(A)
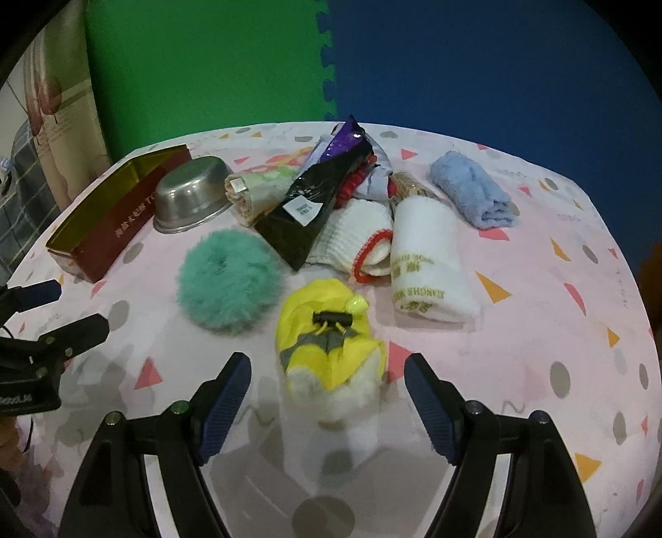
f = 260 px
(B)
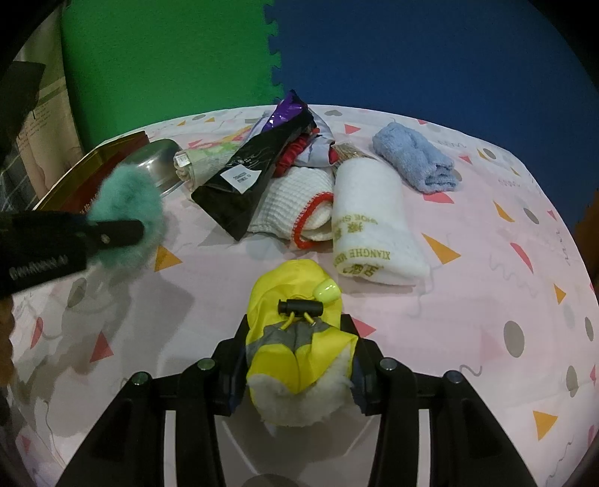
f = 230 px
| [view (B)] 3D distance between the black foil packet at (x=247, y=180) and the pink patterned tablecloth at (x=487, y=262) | 0.201 m. |
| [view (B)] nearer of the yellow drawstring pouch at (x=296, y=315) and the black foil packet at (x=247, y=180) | The yellow drawstring pouch. |
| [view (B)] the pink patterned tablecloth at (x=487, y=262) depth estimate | 0.144 m. |
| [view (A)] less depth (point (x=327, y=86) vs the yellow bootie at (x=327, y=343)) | The yellow bootie at (x=327, y=343). |
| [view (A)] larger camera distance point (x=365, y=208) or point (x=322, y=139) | Point (x=322, y=139). |
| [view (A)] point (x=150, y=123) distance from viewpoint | 0.485 m. |
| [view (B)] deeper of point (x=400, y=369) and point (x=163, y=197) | Point (x=163, y=197). |
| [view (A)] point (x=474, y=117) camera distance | 0.323 m. |
